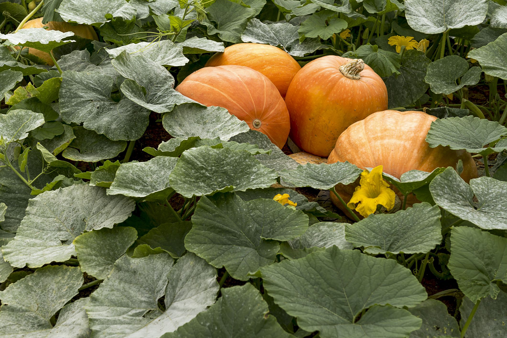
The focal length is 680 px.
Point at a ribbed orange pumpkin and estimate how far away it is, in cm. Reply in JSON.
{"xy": [395, 148], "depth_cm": 149.0}
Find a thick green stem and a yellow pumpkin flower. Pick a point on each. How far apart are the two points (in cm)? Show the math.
Thick green stem: at (344, 204), depth ≈ 129.9 cm
Yellow pumpkin flower: at (371, 193), depth ≈ 130.3 cm
Difference in the image plane ≈ 5.6 cm
Depth difference = 130.3 - 129.9 = 0.4 cm
Distance = √(difference in the image plane² + depth difference²) = √(5.6² + 0.4²) = 5.6 cm
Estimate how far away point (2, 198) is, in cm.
139.1
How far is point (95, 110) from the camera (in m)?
1.55
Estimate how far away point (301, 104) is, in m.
1.75
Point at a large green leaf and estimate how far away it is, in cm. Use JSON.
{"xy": [242, 232], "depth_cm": 115.7}
